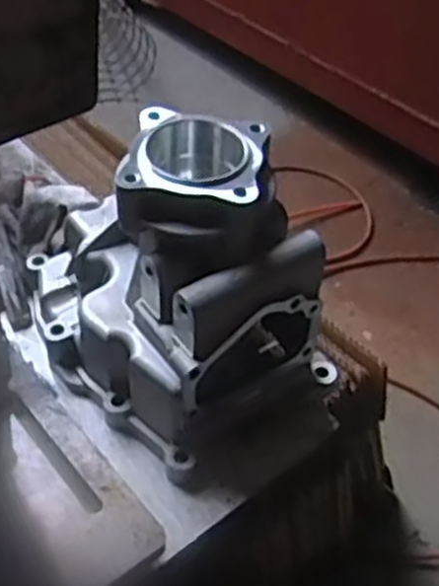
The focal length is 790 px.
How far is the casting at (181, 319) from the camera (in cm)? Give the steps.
Edge pixels: (145, 108), (330, 387)
Actual size ≈ 24.5 cm
Size in pixels = √((330 − 145)² + (387 − 108)²) = 335 px
Distance from the camera = focal length × actual size / size in pixels = 790 × 24.5 / 335 = 57.8 cm
